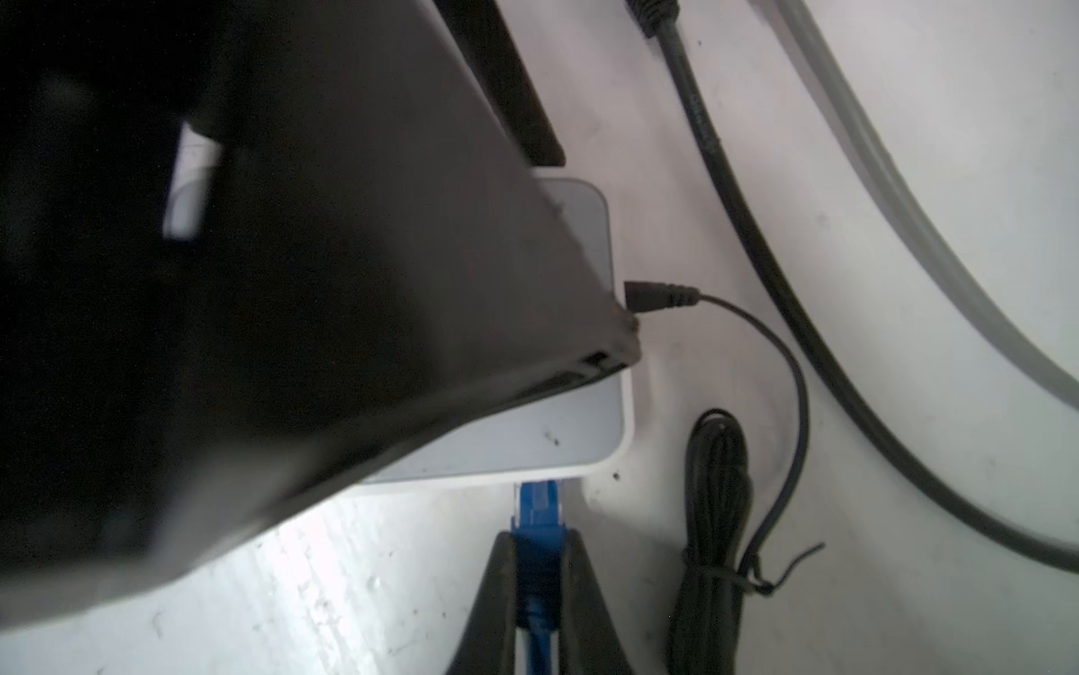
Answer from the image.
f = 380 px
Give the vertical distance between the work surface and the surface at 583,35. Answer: approximately 0 mm
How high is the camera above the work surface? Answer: approximately 110 mm
